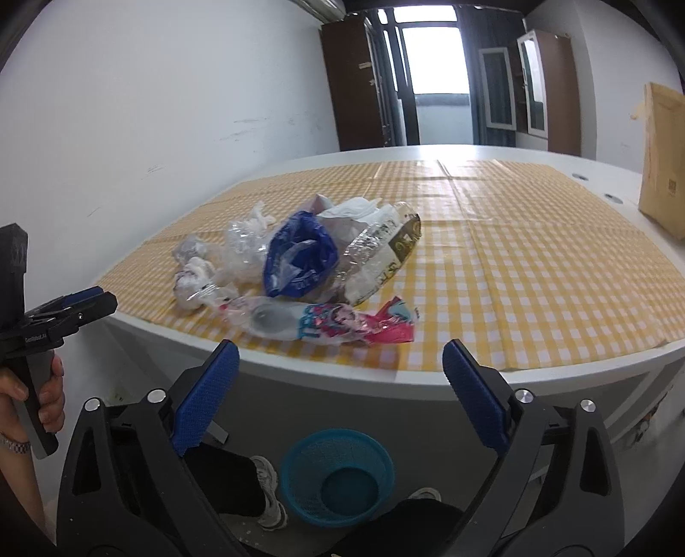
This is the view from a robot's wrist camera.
Prompt: Which one is farther, camera-wise: the blue bag at (300, 256) or the shoe at (270, 493)? Answer in a sentence.
Response: I'd go with the shoe.

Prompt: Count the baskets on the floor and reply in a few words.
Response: One basket

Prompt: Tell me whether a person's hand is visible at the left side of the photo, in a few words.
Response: Yes, a hand is visible

Prompt: Give me the range from the camera to the pink wrapper at (343, 324). Tell me briefly.
Response: Somewhere near 19.8cm.

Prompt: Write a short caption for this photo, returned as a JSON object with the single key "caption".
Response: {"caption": "Crumpled plastic bags and wrappers piled on a table with a checked cover, with a blue basket on the floor below"}

